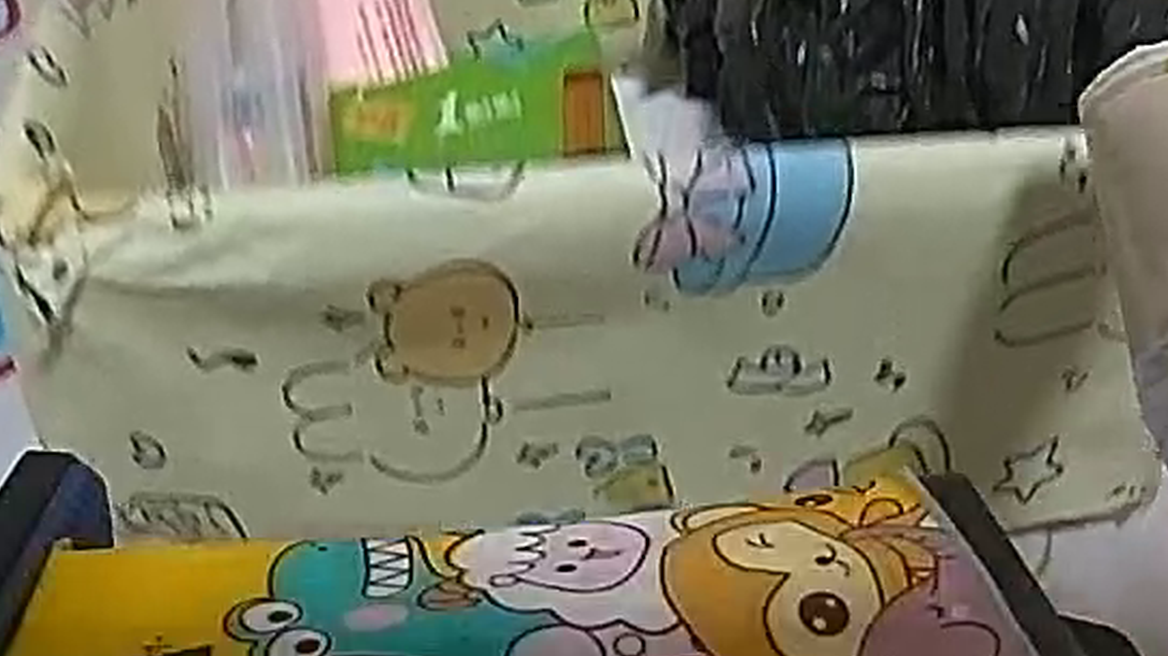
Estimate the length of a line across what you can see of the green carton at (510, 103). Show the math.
Physical size ≈ 5.2 cm
Edges: (330, 125), (610, 91)
Apparent size = √((610 - 330)² + (125 - 91)²) = 282 px
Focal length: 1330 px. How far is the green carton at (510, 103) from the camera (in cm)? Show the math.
Depth = focal length × physical size / apparent size = 1330 × 5.2 / 282 = 24.5 cm
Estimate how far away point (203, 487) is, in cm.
18.8
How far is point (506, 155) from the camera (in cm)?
23.2
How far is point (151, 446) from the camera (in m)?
0.182
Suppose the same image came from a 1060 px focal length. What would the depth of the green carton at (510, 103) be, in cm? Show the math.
Depth = focal length × physical size / apparent size = 1060 × 5.2 / 282 = 19.5 cm
